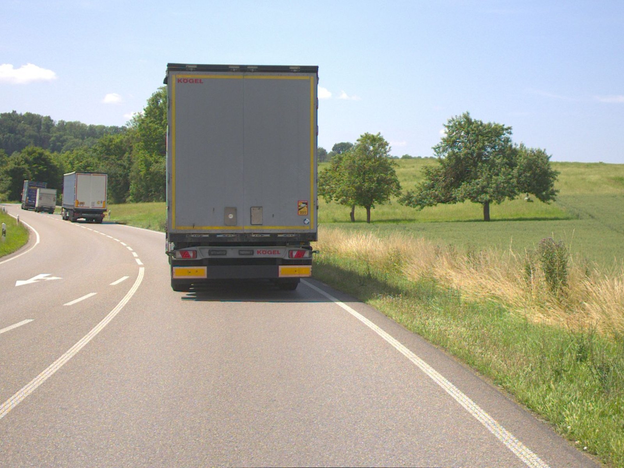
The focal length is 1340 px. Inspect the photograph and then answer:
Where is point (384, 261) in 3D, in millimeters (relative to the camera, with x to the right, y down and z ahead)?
(1848, 705, 33850)

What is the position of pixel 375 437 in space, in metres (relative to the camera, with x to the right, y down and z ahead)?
(0.43, 1.37, 9.08)

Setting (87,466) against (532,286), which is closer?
(87,466)

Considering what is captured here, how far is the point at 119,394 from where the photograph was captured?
11.1 m

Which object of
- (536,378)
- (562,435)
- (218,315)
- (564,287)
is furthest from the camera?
(218,315)

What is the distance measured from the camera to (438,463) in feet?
26.8

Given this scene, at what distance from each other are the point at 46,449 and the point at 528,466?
10.1 ft

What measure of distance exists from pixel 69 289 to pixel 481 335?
38.6 feet

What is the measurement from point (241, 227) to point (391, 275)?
636cm

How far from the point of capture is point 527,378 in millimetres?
11659

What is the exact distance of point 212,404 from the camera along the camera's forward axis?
10718 mm

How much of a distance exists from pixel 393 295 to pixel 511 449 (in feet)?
46.1

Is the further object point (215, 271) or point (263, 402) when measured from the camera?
point (215, 271)

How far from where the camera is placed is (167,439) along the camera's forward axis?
8948 mm

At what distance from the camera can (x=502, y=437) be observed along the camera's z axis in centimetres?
901

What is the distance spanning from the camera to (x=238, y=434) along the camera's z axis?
9.17 metres

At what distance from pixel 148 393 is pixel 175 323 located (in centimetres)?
679

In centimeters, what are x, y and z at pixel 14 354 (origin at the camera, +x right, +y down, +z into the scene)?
(-316, 127, 1423)

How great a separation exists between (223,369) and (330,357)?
1559 millimetres

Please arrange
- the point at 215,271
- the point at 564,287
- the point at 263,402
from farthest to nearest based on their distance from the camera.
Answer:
the point at 215,271 → the point at 564,287 → the point at 263,402

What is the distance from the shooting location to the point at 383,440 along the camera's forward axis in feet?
29.4

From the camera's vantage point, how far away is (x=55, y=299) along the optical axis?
74.3 feet

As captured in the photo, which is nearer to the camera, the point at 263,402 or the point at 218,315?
the point at 263,402
